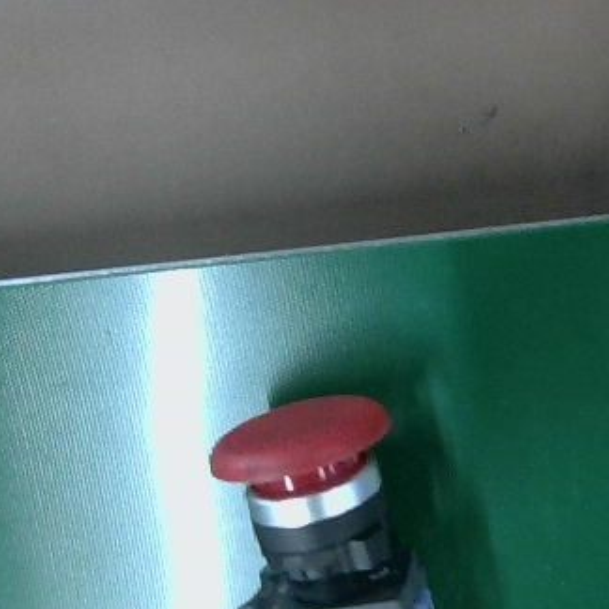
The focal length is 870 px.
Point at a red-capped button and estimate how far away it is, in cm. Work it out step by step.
Position in the image: (301, 448)
Endpoints: (213, 469), (390, 425)
Span in the image = √((390 - 213)² + (469 - 425)²) = 182 px
Actual span ≈ 3.7 cm
Depth = focal length · actual span / span in the image = 870 · 3.7 / 182 = 17.7 cm
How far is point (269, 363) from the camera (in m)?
0.203
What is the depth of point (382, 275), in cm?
19.6
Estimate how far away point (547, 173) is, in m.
0.257
